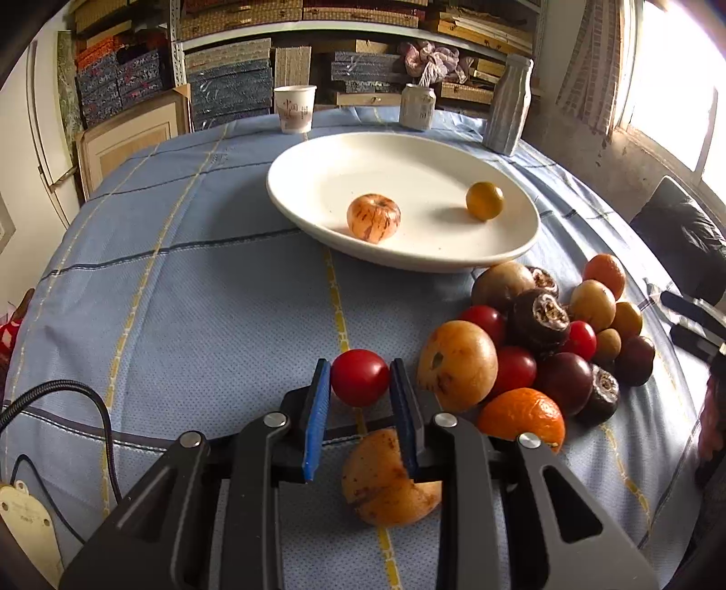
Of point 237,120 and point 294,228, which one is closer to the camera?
point 294,228

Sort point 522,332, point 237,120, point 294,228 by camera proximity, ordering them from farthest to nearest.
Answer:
point 237,120 > point 294,228 > point 522,332

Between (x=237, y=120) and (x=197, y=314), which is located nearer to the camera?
(x=197, y=314)

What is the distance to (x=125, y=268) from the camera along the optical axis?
18.8cm

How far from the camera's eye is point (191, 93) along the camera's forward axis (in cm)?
82.4

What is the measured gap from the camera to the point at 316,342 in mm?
159

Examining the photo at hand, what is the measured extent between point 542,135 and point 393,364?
73.22 inches

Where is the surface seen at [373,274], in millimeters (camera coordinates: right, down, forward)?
(10, -17, 196)

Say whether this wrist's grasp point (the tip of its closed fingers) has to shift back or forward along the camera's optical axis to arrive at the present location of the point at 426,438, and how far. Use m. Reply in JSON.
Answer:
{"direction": "back", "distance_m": 0.056}

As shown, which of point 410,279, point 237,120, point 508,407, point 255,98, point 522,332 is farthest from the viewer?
point 255,98

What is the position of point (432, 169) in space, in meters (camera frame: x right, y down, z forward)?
(0.090, -0.160, 0.310)

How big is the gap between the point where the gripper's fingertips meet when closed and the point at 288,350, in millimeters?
47

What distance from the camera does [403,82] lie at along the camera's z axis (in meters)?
1.049

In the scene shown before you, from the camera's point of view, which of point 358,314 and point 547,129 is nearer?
point 358,314

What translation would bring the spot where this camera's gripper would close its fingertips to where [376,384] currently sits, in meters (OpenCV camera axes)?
(0.008, 0.003, -0.011)

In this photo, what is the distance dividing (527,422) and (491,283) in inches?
3.48

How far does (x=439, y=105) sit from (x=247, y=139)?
115.3cm

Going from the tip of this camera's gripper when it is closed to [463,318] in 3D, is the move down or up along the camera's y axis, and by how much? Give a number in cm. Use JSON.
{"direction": "up", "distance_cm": 2.4}

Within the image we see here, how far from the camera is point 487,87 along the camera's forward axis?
1019mm

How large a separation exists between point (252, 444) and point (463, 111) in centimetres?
157.9

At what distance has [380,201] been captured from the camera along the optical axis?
0.188 meters

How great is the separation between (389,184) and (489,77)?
1.380m

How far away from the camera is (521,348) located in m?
0.132

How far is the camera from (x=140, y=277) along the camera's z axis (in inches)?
7.18

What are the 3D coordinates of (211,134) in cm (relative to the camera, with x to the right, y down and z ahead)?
(-29.0, -32.4, 42.2)

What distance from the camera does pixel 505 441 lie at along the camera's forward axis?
0.235ft

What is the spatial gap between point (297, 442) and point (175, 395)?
0.342 feet
